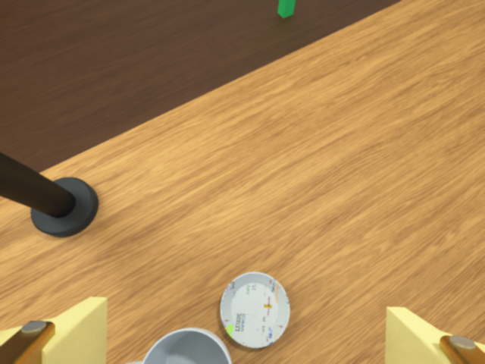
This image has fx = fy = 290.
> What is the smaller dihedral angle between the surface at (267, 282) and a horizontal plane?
Roughly 48 degrees
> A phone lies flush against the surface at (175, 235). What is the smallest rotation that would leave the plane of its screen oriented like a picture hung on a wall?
Roughly 90 degrees
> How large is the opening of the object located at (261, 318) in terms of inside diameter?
Roughly 0.086 m
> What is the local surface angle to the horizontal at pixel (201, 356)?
Roughly 0 degrees
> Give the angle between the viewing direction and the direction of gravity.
Roughly 23 degrees
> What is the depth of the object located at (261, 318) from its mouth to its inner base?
Roughly 0.014 m
